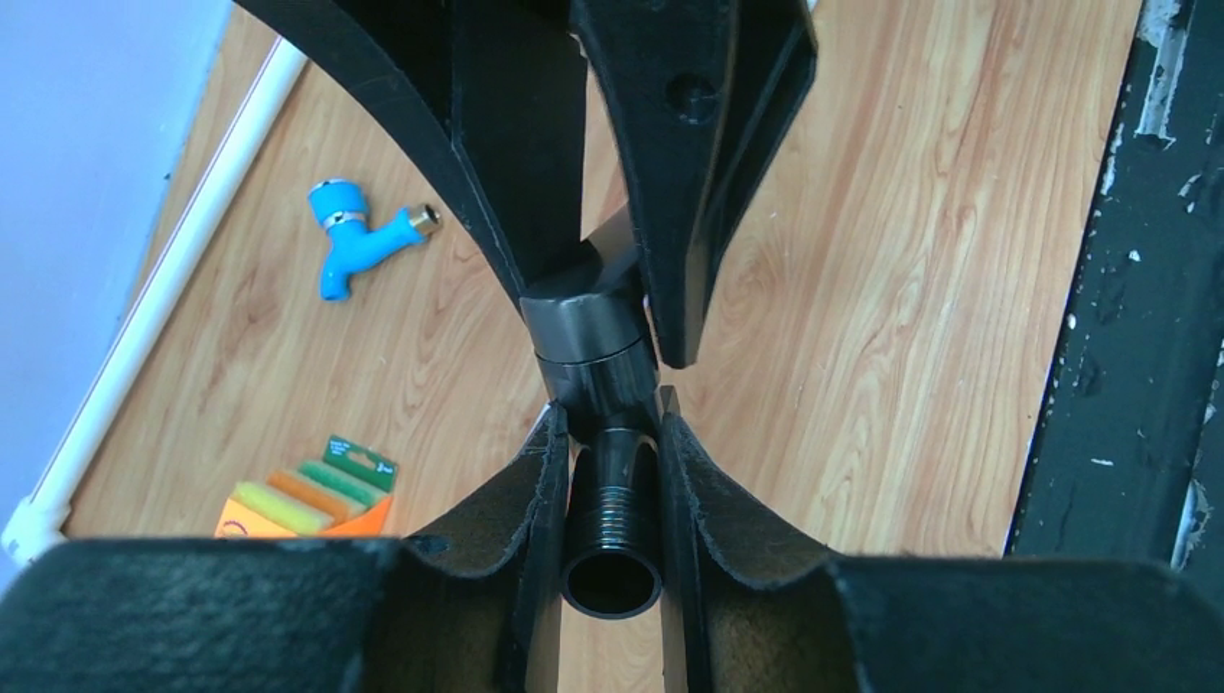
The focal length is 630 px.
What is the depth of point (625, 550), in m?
0.112
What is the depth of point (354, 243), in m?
0.456
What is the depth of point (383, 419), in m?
0.451
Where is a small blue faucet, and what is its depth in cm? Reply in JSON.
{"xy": [363, 246], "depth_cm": 45.5}
